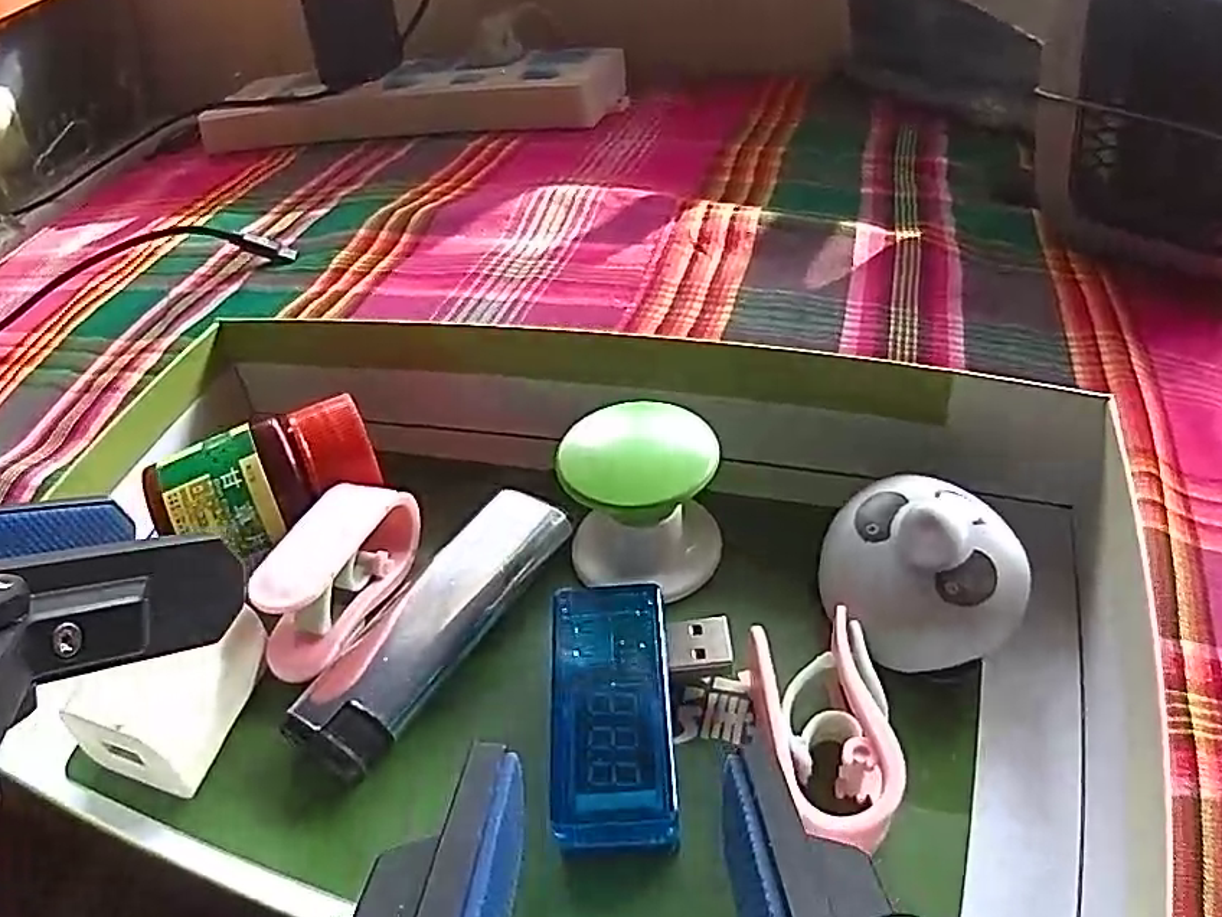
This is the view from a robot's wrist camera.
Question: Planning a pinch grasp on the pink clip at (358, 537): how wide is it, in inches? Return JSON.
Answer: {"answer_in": 1.0}

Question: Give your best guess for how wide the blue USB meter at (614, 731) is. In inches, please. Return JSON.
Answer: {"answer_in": 0.8}

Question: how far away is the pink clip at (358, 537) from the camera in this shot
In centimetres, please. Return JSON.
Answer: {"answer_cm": 18.4}

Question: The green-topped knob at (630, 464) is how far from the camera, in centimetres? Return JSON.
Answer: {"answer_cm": 17.9}

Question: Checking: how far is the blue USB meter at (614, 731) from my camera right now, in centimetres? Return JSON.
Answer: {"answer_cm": 15.5}

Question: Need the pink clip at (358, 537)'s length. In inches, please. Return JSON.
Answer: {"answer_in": 1.8}

